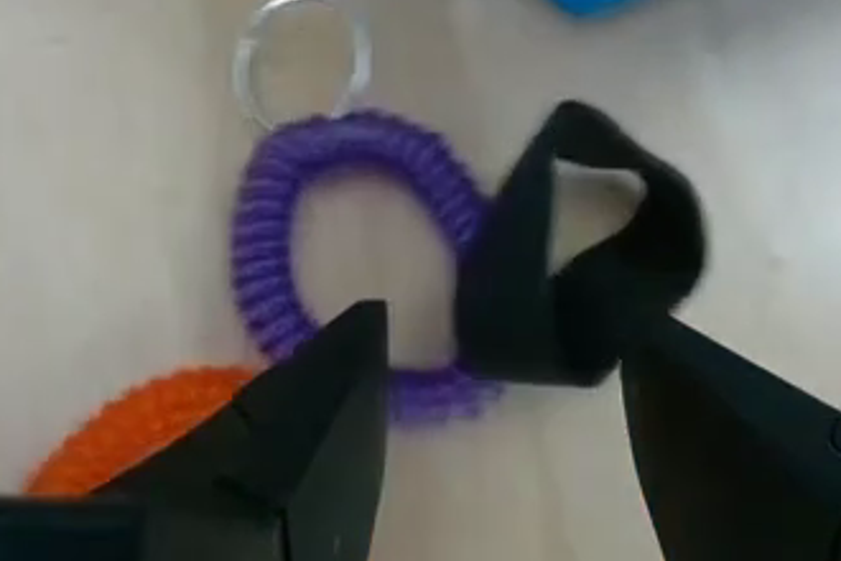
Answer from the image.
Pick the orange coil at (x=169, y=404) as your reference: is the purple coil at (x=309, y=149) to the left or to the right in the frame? right
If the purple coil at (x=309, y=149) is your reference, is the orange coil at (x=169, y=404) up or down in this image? down
